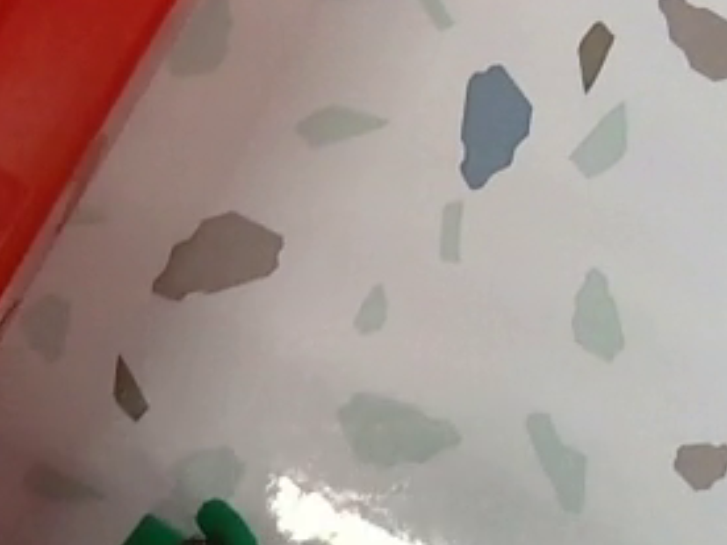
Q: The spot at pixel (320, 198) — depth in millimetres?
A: Approx. 179 millimetres
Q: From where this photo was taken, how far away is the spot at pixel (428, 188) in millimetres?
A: Approx. 182 millimetres
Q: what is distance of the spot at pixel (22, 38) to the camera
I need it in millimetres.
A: Approx. 95 millimetres
